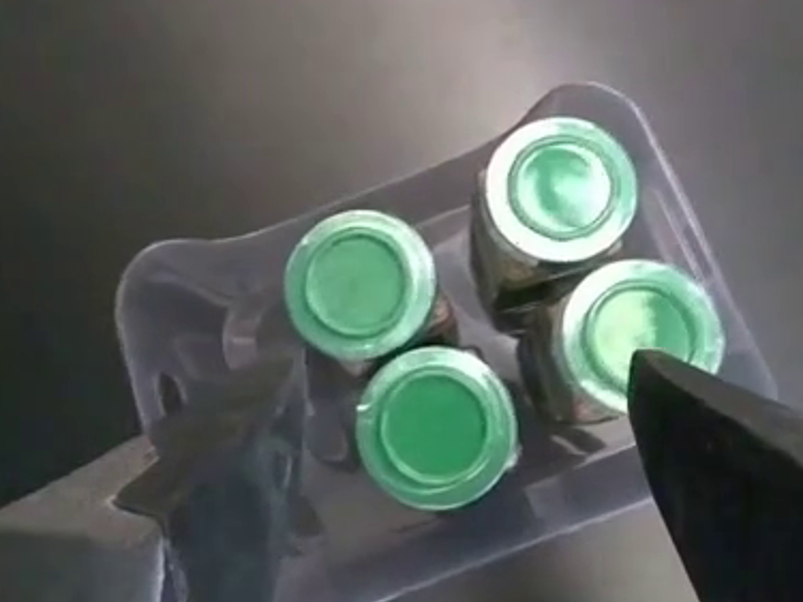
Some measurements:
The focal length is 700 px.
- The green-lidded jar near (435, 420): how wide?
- 4.4 centimeters.
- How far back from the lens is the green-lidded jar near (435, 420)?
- 19.2 centimeters.
